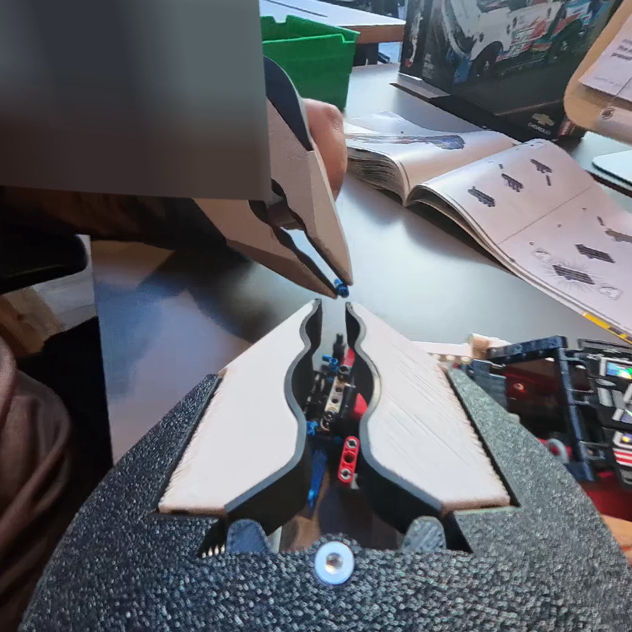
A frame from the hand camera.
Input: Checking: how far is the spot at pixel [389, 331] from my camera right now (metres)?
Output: 0.114 metres
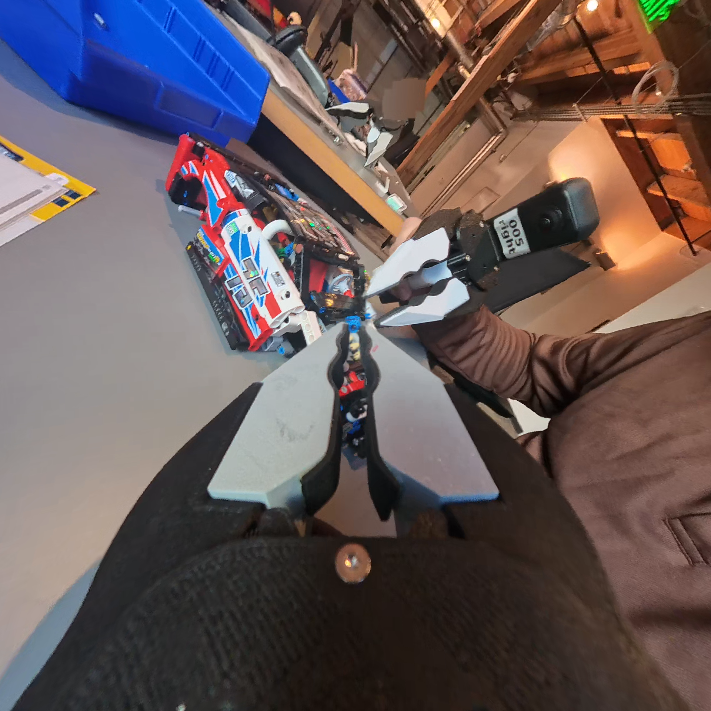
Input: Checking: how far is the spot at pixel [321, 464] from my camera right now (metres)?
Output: 0.070 metres
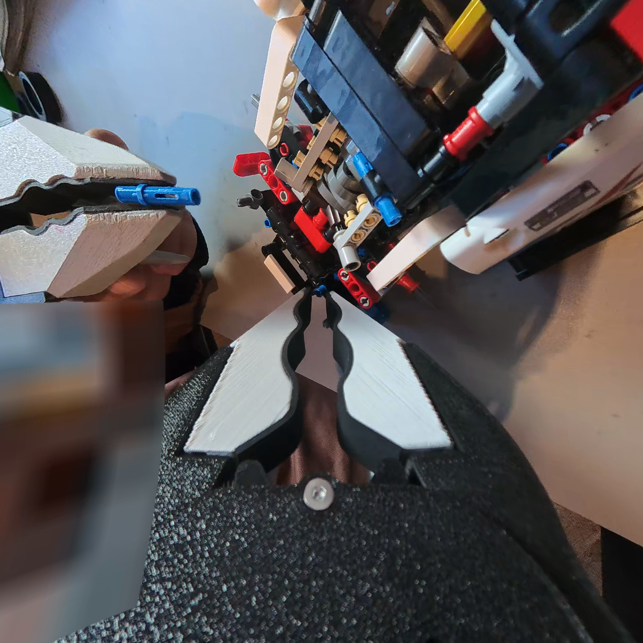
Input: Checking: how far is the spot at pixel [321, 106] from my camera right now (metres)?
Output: 0.089 metres
